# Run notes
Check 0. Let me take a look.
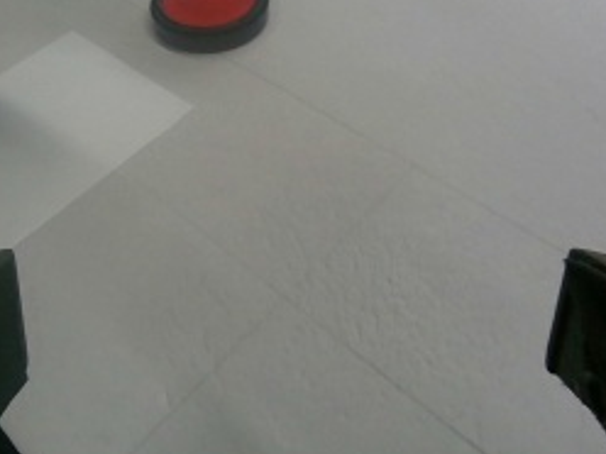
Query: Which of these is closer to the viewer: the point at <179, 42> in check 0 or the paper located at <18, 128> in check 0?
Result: Looking at the point at <179, 42> in check 0 and the paper located at <18, 128> in check 0, the camera sits closer to the paper located at <18, 128> in check 0.
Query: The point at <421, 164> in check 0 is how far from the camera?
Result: Looking through the camera, the point at <421, 164> in check 0 is about 258 mm away.
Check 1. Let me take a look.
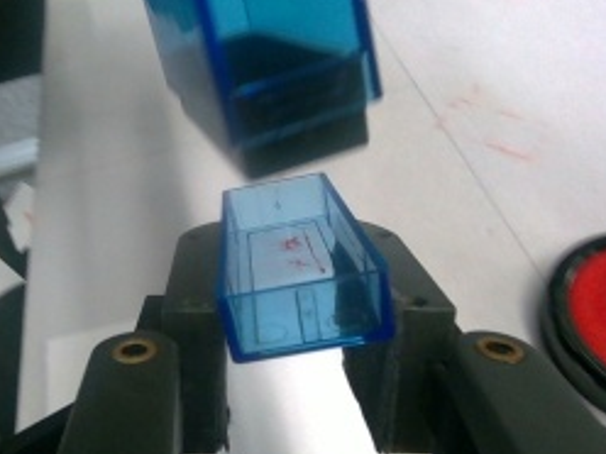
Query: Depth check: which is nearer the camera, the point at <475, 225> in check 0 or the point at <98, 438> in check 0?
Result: Of the point at <475, 225> in check 0 and the point at <98, 438> in check 0, the one in front from the camera's view is the point at <98, 438> in check 0.
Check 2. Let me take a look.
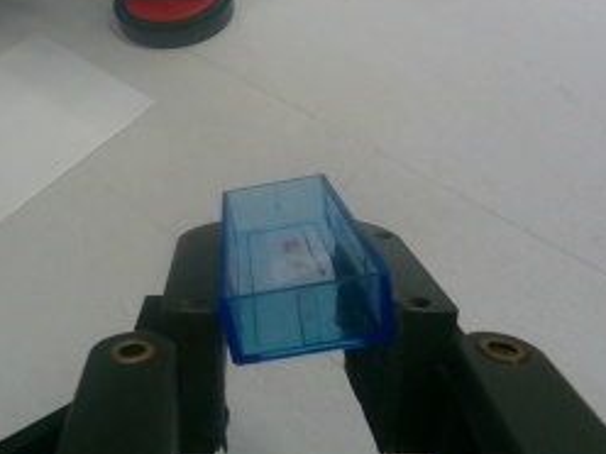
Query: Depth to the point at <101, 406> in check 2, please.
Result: The estimated depth of the point at <101, 406> in check 2 from the camera is 58 mm.
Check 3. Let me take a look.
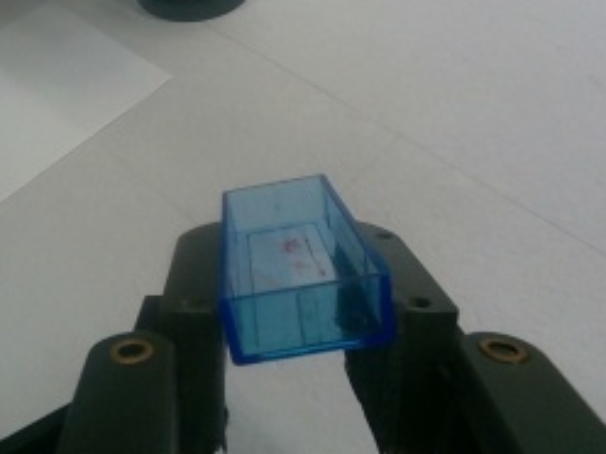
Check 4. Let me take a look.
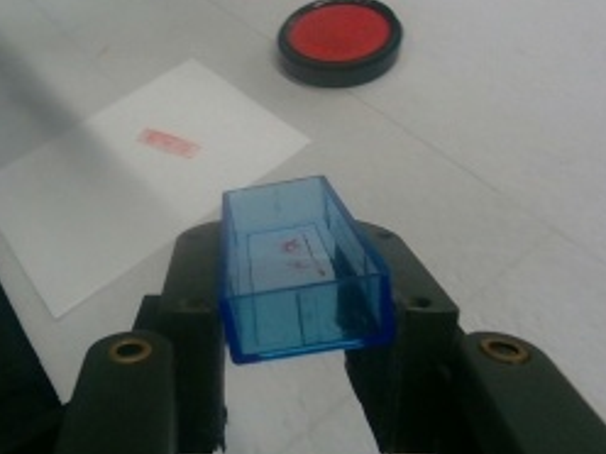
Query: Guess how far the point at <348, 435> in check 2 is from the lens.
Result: In camera coordinates, the point at <348, 435> in check 2 has a depth of 175 mm.
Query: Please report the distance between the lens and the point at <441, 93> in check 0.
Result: Relative to the camera, the point at <441, 93> in check 0 sits at a depth of 285 mm.
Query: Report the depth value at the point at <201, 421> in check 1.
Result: From the lens, the point at <201, 421> in check 1 is about 78 mm away.
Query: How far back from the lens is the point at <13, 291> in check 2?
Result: Seen from the camera, the point at <13, 291> in check 2 lies at a depth of 201 mm.
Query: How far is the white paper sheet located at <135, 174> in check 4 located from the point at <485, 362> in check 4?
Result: The distance from the white paper sheet located at <135, 174> in check 4 to the point at <485, 362> in check 4 is 225 mm.
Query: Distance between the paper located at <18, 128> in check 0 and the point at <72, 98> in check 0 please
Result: The paper located at <18, 128> in check 0 and the point at <72, 98> in check 0 sit about 32 mm from each other.
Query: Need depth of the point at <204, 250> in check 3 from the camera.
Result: The distance between the lens and the point at <204, 250> in check 3 is 95 mm.
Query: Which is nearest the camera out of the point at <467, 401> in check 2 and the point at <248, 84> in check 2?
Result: Depth-wise, of the point at <467, 401> in check 2 and the point at <248, 84> in check 2, the nearer is the point at <467, 401> in check 2.
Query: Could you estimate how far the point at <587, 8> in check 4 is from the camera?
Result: From where the picture was taken, the point at <587, 8> in check 4 is about 324 mm away.
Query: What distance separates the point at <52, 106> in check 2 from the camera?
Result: The picture puts the point at <52, 106> in check 2 at a depth of 262 mm.
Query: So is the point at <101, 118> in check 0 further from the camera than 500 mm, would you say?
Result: Nope.
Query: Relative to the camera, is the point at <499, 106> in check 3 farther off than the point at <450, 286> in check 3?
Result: Yep.
